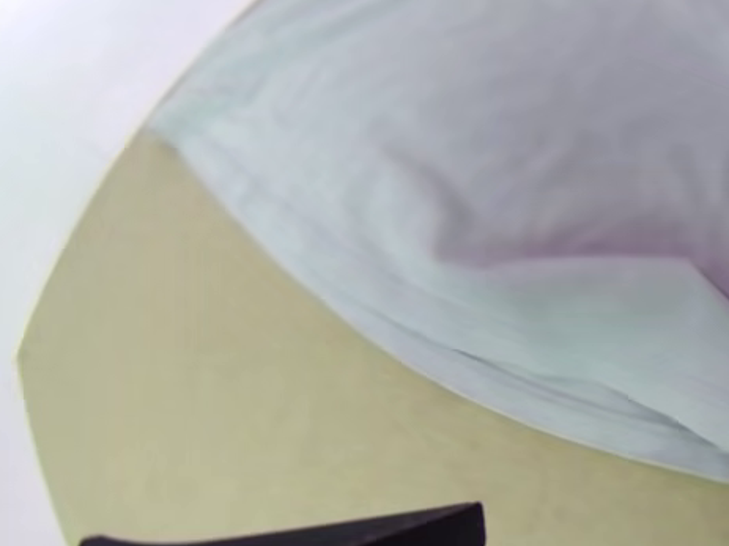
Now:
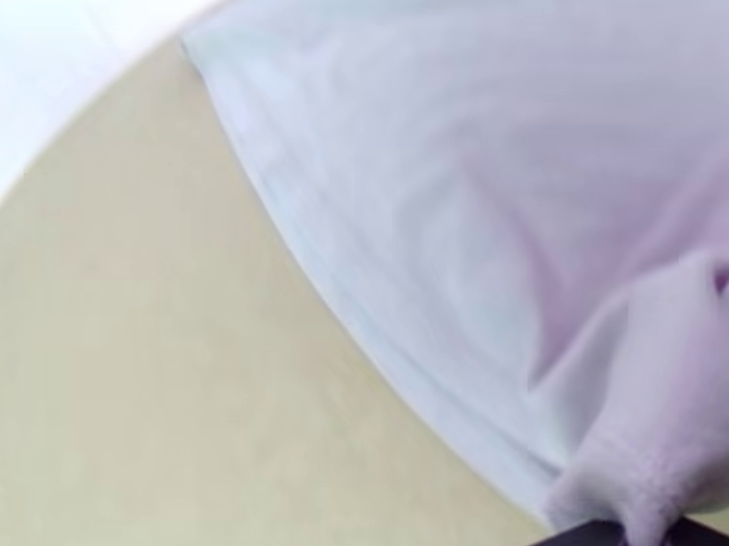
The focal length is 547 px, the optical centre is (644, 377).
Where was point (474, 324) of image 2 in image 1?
[413, 268]
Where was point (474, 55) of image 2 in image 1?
[384, 59]
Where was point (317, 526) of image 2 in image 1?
[322, 463]
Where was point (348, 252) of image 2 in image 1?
[313, 243]
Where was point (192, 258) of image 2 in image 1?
[199, 288]
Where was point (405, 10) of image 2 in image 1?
[324, 41]
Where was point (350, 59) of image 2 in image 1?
[288, 95]
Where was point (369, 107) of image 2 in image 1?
[309, 128]
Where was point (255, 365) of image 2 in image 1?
[260, 351]
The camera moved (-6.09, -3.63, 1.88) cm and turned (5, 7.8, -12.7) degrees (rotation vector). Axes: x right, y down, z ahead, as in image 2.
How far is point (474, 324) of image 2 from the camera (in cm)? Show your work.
In image 1: (413, 268)
Lens distortion: too large to triangulate
Depth by eye ≈ 20.3 cm
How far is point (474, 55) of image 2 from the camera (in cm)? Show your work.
In image 1: (384, 59)
Lens distortion: too large to triangulate
Depth by eye ≈ 24.2 cm
